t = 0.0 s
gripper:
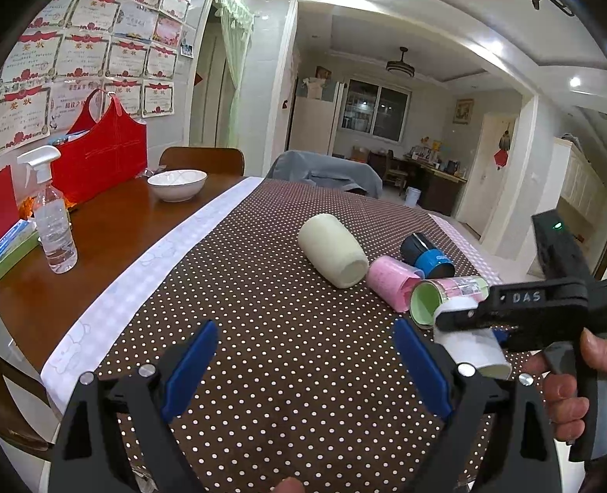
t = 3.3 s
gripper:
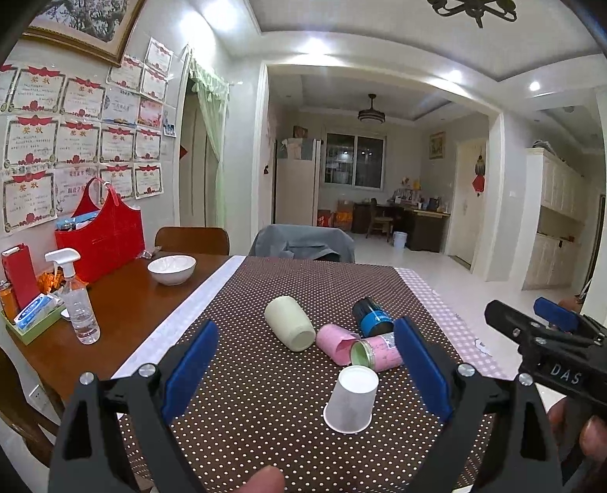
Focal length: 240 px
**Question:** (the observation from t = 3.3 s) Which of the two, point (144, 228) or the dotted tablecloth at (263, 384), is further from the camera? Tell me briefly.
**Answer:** Point (144, 228) sits farther back.

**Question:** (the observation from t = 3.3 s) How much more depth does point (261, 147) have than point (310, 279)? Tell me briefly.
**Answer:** Roughly 172.4 cm.

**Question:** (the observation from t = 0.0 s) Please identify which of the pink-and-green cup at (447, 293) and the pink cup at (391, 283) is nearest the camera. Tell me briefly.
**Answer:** The nearer one is the pink-and-green cup.

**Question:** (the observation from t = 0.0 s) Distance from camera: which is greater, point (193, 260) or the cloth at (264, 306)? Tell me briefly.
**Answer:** I think point (193, 260).

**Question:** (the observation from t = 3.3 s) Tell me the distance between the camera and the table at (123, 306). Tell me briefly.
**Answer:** About 51.8 cm from the camera.

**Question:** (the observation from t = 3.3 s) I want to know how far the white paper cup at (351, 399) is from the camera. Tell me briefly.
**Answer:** The white paper cup at (351, 399) sits about 24.8 cm away.

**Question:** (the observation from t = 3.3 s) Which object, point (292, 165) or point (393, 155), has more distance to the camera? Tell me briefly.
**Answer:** Farther: point (393, 155)

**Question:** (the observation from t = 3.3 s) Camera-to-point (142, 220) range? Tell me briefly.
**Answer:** Depth: 118.5 cm.

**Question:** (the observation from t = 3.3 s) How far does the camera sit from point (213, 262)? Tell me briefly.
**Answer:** I'd estimate 90.6 cm.

